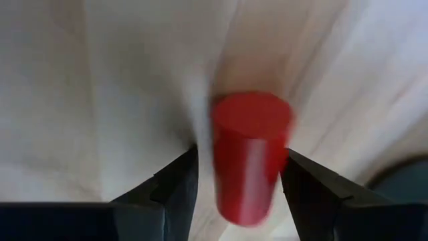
- Would a 2 inches slot accommodate the red block at (251,154) widthwise? Answer yes or no.
- yes
- Depth to the red block at (251,154), please. A rough figure will do.
- 3 inches
